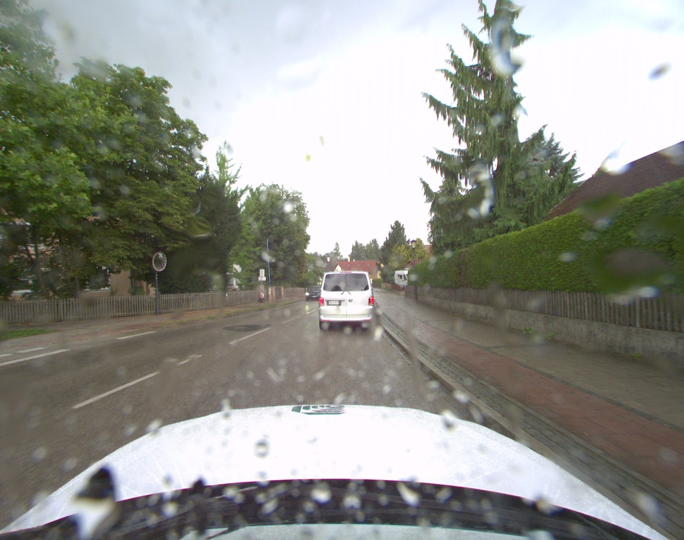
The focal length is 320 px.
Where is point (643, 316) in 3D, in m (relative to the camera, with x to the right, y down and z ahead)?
(4.72, 0.74, 5.54)

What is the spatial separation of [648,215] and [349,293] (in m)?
6.75

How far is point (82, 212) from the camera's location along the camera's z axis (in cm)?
1002

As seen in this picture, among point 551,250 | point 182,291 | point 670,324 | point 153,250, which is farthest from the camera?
point 182,291

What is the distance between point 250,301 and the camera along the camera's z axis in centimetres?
2548

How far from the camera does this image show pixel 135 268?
13.1 metres

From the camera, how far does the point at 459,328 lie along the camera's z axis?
9.37 metres

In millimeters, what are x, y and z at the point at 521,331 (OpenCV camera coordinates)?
(4379, 1526, 8369)

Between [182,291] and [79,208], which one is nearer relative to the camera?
[79,208]

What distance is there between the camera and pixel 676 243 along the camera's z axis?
4964 millimetres

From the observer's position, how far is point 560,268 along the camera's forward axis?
716cm

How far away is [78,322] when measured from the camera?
1303 centimetres

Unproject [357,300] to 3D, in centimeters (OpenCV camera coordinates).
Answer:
(44, 96, 1023)

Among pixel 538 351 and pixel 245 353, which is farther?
pixel 245 353

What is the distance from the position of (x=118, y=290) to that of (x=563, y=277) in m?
22.9

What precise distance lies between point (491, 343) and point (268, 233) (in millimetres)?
32940

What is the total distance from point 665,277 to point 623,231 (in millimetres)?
972

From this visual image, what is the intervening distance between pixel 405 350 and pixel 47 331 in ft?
39.1

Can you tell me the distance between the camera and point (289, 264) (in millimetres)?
38318

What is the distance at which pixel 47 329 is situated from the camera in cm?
1038

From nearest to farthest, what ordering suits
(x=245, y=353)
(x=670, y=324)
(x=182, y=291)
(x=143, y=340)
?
(x=670, y=324) < (x=245, y=353) < (x=143, y=340) < (x=182, y=291)

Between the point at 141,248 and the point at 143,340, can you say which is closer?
the point at 143,340

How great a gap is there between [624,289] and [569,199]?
7709mm
